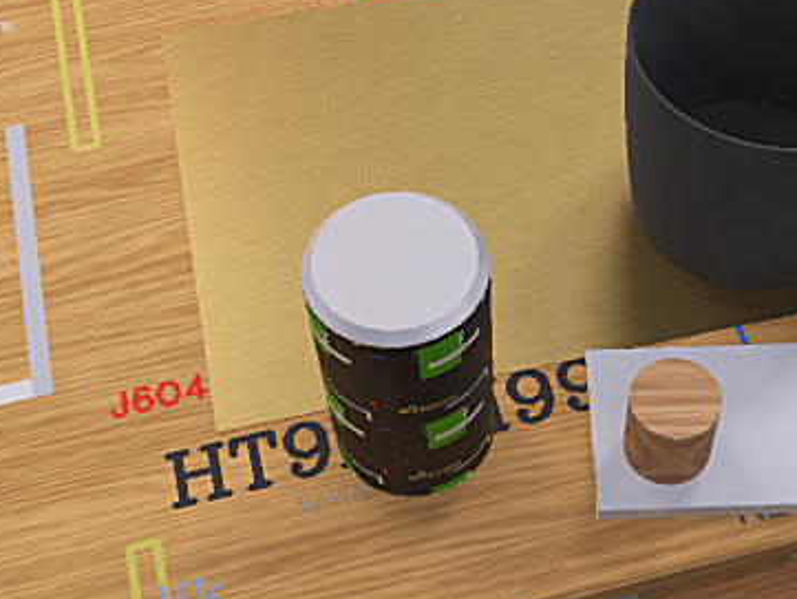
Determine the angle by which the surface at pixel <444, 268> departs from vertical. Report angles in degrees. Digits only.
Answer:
90
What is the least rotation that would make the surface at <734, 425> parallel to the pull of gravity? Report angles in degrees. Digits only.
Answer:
90
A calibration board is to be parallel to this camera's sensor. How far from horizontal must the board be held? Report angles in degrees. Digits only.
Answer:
34
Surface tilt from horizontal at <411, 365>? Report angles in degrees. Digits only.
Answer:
90
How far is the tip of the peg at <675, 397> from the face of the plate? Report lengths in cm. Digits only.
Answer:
4
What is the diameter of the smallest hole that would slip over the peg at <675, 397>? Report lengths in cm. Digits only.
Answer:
4
